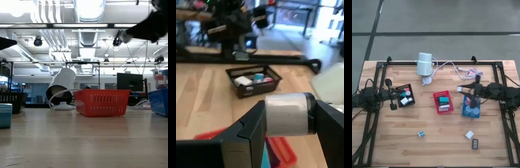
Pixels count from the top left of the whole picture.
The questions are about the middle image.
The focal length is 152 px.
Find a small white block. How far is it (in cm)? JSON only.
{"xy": [287, 114], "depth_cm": 10.0}
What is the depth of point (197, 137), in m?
0.26
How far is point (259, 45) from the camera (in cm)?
302.1
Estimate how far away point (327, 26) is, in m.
4.52
